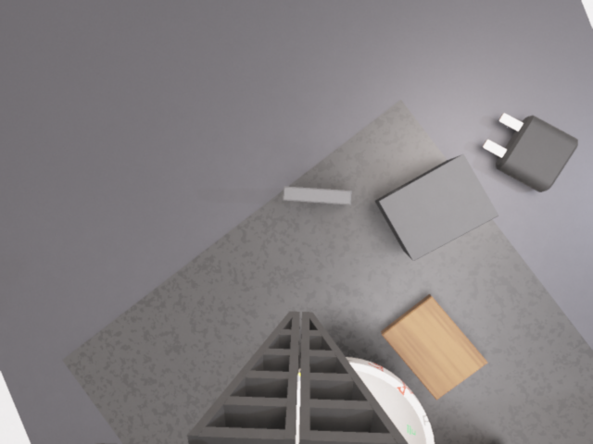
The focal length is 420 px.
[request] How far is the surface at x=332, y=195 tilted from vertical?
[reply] about 89°
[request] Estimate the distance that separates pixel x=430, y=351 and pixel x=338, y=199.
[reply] about 14.8 cm
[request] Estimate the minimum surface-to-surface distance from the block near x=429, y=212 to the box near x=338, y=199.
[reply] about 1.9 cm
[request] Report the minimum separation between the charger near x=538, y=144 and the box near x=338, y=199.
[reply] about 10.3 cm
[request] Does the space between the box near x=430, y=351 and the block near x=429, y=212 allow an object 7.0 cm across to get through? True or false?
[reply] false
